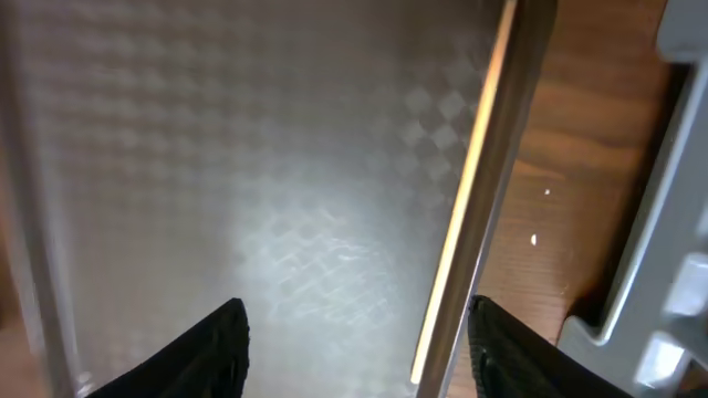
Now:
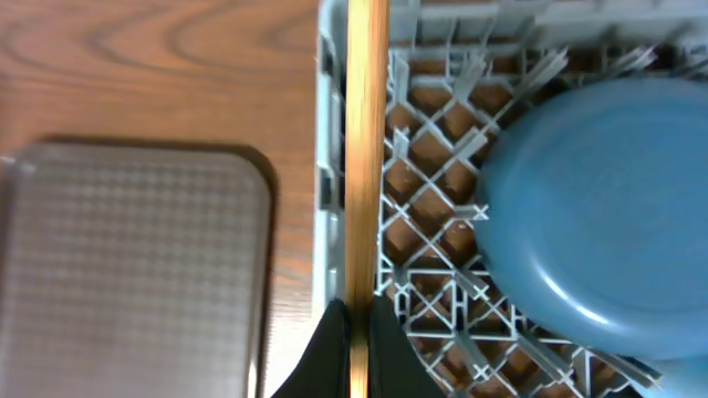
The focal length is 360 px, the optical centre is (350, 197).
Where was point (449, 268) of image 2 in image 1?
out of view
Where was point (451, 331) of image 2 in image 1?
out of view
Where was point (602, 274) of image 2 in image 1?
out of view
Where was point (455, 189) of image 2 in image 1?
out of view
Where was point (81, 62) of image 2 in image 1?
out of view
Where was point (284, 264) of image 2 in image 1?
[536, 143]
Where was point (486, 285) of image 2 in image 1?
out of view
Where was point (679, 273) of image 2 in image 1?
out of view
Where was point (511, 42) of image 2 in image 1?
out of view
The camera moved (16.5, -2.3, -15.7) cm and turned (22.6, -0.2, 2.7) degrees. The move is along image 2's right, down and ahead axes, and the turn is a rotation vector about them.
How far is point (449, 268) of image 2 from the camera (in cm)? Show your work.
Same point in image 1: out of view, so can't triangulate
Depth ≈ 32.0 cm
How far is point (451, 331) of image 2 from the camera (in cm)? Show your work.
Same point in image 1: out of view, so can't triangulate
Depth ≈ 31.2 cm
